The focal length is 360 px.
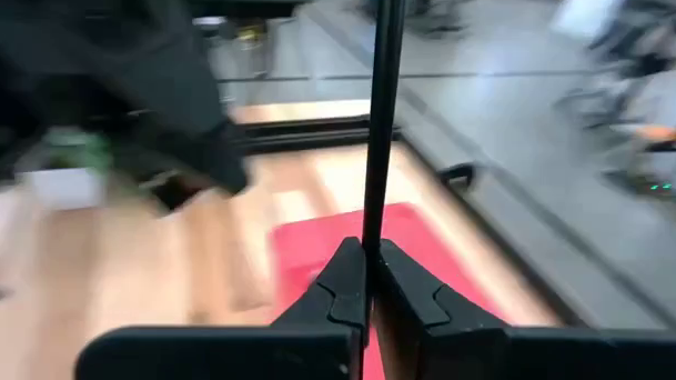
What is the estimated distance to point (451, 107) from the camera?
3.234 meters

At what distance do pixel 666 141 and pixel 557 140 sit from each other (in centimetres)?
75.9

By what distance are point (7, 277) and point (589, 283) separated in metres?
2.175

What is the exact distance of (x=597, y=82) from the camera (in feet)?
12.546

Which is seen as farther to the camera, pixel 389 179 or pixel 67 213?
pixel 389 179

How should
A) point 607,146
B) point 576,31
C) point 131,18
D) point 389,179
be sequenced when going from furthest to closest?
point 576,31 > point 607,146 > point 389,179 > point 131,18

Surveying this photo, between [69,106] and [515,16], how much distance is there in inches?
250.58

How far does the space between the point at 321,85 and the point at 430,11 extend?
3.047 m

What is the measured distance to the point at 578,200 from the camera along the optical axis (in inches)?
92.55

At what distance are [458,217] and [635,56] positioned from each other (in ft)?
10.784

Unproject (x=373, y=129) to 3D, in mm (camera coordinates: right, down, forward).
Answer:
(9, -15, 88)

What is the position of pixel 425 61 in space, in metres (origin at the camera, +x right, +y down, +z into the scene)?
(0.954, -1.396, 3.934)

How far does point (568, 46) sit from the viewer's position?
16.349 feet

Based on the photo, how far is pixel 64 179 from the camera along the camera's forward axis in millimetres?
428

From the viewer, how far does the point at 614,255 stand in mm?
1981

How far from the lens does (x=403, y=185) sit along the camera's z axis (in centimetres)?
60.8

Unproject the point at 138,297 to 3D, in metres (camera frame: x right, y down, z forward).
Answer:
(-0.212, 0.114, 0.379)

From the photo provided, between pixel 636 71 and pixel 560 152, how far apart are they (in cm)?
88.5

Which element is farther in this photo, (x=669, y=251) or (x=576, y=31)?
(x=576, y=31)

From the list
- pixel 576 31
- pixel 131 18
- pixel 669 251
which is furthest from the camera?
pixel 576 31

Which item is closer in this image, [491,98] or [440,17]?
[491,98]

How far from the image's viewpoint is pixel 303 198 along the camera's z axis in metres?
0.546

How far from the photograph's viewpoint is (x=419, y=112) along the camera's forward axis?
3.048 meters
